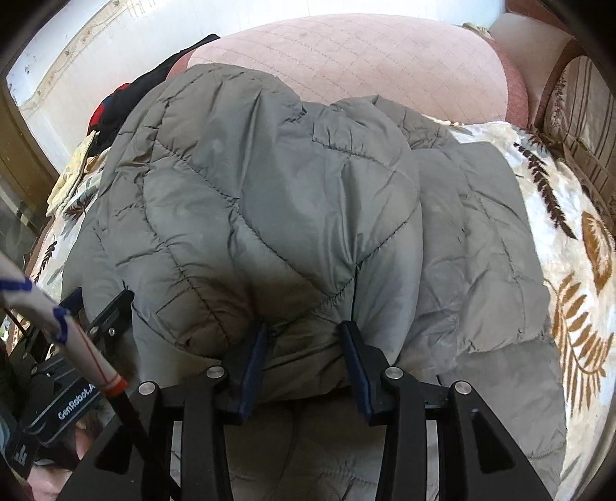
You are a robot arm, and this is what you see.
Estimate the camera's range to the surface at (408, 123). Roughly is fine. -> 192 millimetres
Estimate the camera's range to the surface at (343, 94). Roughly is fine. -> 302 millimetres
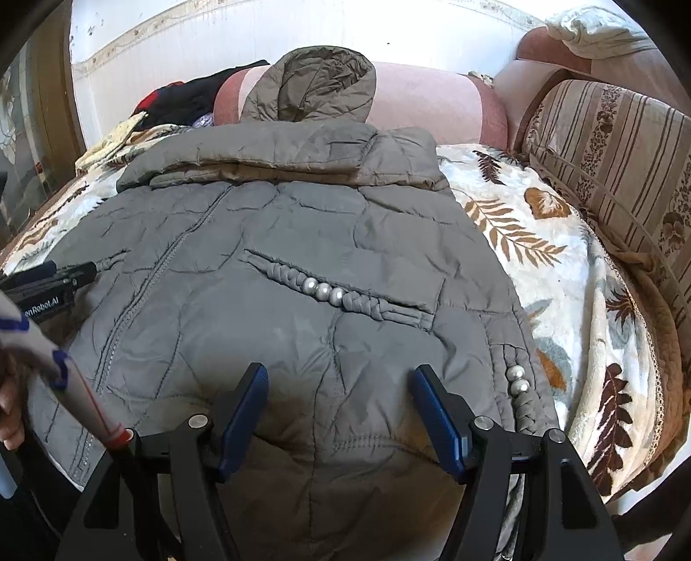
Estimate the camera's range to the surface at (423, 440). Roughly is fine. -> 102 millimetres
Estimate the camera's range to the surface at (287, 120). Roughly is fine. -> 527 millimetres
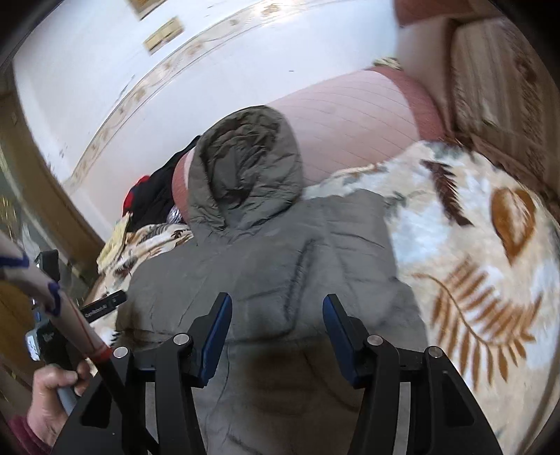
Estimate the camera's range to the surface at (293, 117). Roughly is fine. -> 452 millimetres
Estimate the camera's range to the surface at (251, 89). Roughly is fine. -> 608 millimetres
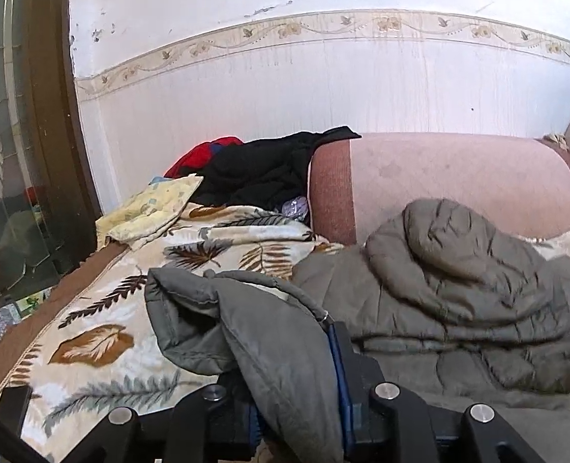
Estimate the camera's range to the surface at (503, 199). Roughly is fine. -> 595 millimetres
Estimate the camera's range to the surface at (267, 259). Roughly is fine. -> 617 millimetres
